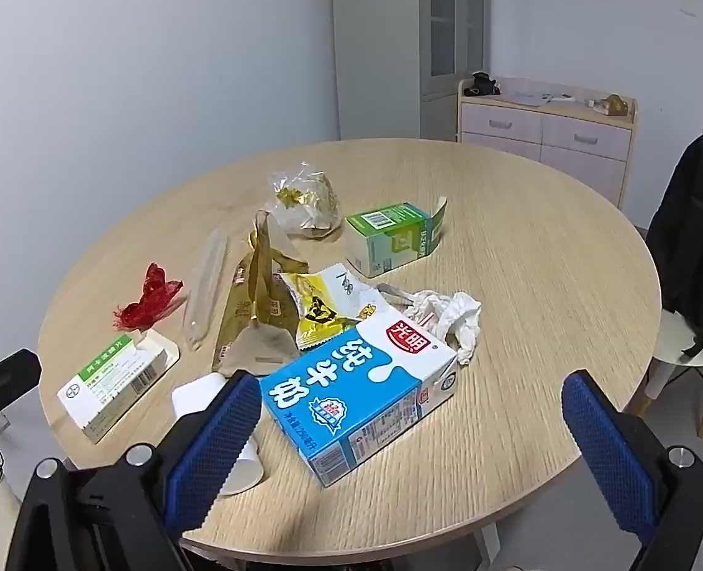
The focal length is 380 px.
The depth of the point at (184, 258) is 457 millimetres.
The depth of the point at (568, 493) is 769 millimetres.
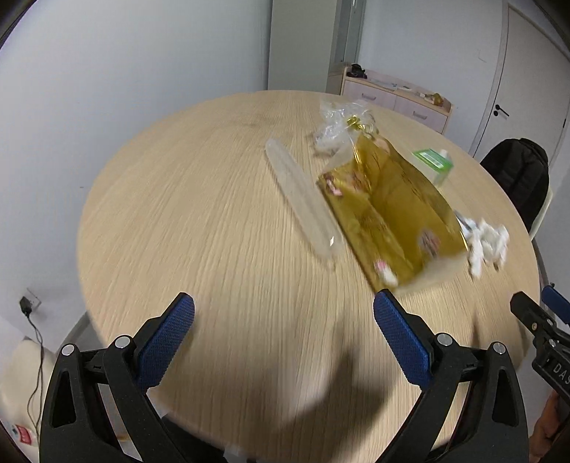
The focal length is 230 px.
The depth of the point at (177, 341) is 88 millimetres.
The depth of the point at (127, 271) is 159 millimetres.
